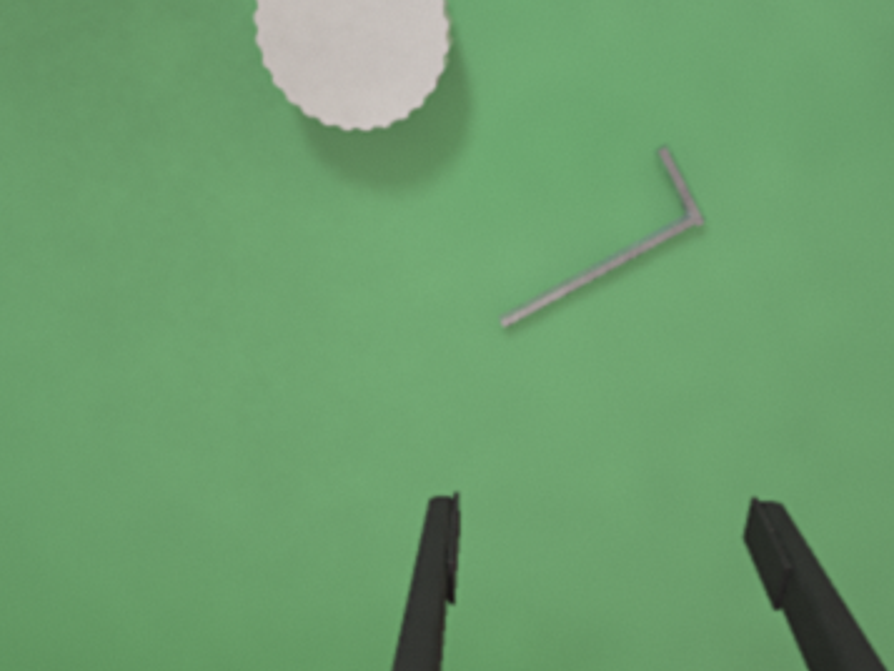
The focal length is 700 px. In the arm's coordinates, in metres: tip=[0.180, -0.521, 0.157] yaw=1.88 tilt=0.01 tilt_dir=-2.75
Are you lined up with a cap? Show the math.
Cap: at (354, 26)
Going straight down, the gripper lands at: (567, 330)
Offset right in the image ≈ -0.047 m
Offset up in the image ≈ 0.073 m
Image right, in the arm's axes = (cos(yaw), sin(yaw)) = (cos(1.88), sin(1.88)) = (-0.304, 0.953)
Image up, in the arm's axes = (-sin(yaw), cos(yaw)) = (-0.953, -0.304)
Move = offset right × image right + offset up × image up = -0.047 × (-0.304, 0.953) + 0.073 × (-0.953, -0.304) = (-0.055, -0.067) m
Target = tip + move = (0.180, -0.521) + (-0.055, -0.067) = (0.125, -0.588) m
Distance to move = √((-0.055)² + (-0.067)²) = 0.087 m
Lined up (within 0.02 m)? 0.087 ≥ 0.02, so no
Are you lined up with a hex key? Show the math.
Hex key: at (627, 251)
Going straight down, the gripper lands at: (567, 330)
Offset right in the image ≈ 0.013 m
Offset up in the image ≈ 0.023 m
Image right, in the arm's axes = (cos(yaw), sin(yaw)) = (cos(1.88), sin(1.88)) = (-0.304, 0.953)
Image up, in the arm's axes = (-sin(yaw), cos(yaw)) = (-0.953, -0.304)
Move = offset right × image right + offset up × image up = 0.013 × (-0.304, 0.953) + 0.023 × (-0.953, -0.304) = (-0.026, 0.005) m
Target = tip + move = (0.180, -0.521) + (-0.026, 0.005) = (0.154, -0.516) m
Distance to move = √((-0.026)² + 0.005²) = 0.026 m
Lined up (within 0.02 m)? 0.026 ≥ 0.02, so no
